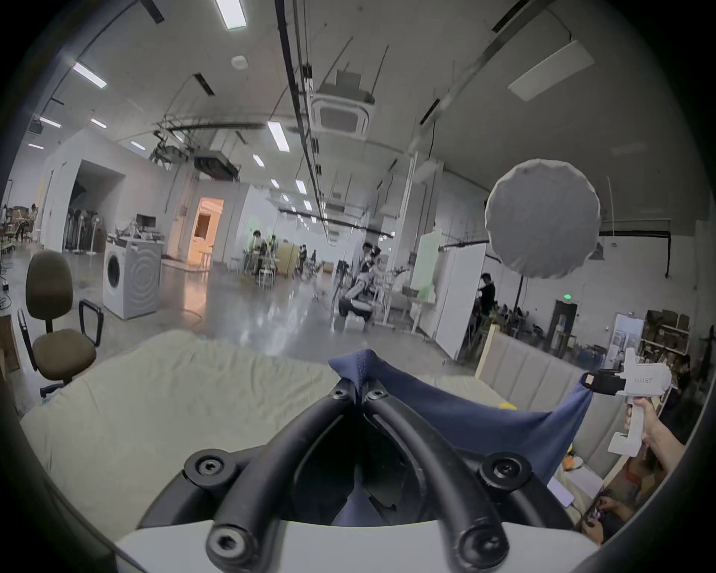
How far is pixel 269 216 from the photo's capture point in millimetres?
6886

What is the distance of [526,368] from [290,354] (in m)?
2.124

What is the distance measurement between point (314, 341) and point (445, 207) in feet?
19.754

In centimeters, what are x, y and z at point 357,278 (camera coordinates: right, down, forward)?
(-1.0, -17.3, 428.3)

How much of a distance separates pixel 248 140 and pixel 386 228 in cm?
575.8

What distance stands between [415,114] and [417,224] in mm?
3138

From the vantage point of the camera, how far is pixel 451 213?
6.392 m

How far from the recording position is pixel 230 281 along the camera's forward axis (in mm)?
4657

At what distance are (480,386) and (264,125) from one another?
5.634 metres

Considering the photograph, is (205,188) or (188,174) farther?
(205,188)

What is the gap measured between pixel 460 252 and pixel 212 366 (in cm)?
366.1

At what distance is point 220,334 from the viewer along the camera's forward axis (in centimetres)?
206.0

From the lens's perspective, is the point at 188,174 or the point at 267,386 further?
the point at 188,174

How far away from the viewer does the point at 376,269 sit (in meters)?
4.209

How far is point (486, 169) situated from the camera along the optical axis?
493.4cm

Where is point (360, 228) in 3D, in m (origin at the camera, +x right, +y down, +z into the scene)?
(0.083, -1.981, 7.011)

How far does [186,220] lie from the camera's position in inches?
210.41

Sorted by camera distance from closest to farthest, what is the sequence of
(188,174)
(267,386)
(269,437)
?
(269,437) < (267,386) < (188,174)

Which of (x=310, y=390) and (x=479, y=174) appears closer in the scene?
(x=310, y=390)

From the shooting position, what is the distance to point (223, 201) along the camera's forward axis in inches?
223.48

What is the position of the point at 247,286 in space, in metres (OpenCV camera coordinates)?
(-2.665, -0.018, 4.672)

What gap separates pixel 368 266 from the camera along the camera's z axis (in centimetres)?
426.0

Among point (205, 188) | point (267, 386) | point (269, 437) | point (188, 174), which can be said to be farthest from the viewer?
point (205, 188)
